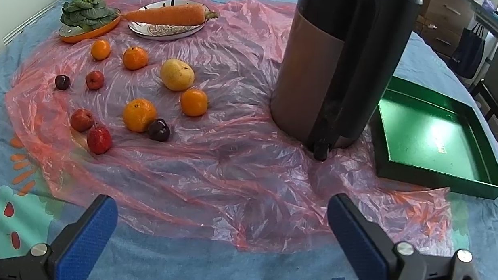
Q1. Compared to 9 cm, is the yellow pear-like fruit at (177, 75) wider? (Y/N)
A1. N.

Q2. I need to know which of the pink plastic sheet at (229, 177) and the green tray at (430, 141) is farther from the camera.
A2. green tray

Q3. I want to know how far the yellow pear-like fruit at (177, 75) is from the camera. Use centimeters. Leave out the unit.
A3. 35.7

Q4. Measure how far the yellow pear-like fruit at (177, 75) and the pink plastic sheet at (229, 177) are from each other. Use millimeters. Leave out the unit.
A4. 173

